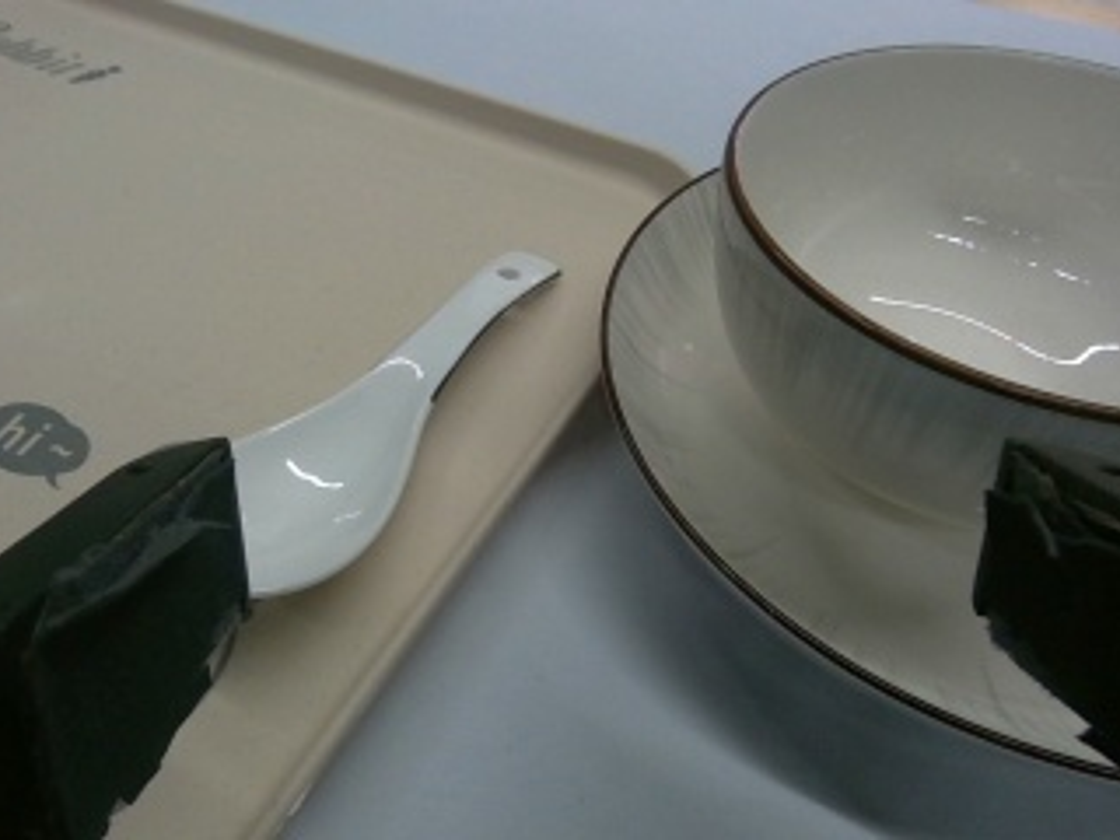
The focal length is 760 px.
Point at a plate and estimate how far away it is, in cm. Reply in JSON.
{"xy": [859, 568], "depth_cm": 15.7}
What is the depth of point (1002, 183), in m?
0.178
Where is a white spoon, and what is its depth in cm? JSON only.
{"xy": [323, 463], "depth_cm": 17.1}
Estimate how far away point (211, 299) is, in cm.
22.0
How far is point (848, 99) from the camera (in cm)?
17.5
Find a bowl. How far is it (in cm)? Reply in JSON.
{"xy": [1100, 236], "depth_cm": 16.8}
